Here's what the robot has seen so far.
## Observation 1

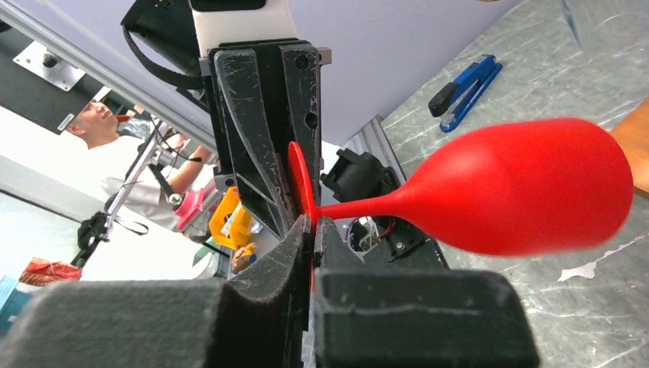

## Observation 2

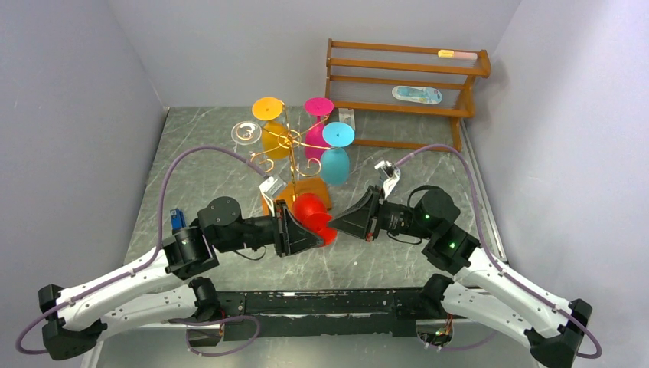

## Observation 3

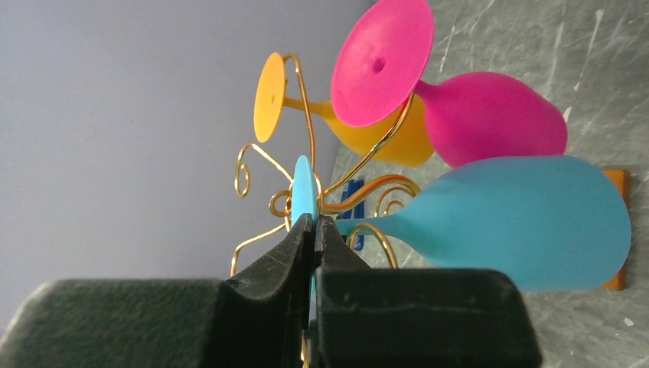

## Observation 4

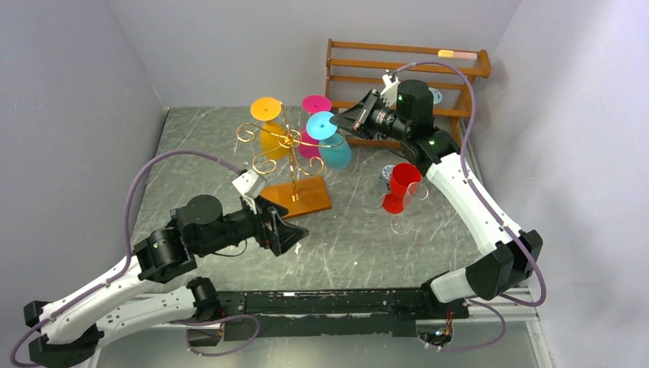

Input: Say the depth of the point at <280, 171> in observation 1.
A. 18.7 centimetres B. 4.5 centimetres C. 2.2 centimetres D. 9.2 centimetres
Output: A
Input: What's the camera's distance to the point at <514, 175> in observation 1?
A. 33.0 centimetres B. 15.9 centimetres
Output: B
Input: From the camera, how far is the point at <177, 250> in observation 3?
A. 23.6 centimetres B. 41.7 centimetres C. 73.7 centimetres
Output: C
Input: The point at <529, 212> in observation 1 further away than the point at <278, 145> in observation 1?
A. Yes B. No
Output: B
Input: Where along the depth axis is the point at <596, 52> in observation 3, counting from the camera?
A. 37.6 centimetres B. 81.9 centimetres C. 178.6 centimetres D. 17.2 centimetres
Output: A
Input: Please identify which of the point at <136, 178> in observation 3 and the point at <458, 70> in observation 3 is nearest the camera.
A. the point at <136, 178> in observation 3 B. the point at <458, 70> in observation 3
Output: B
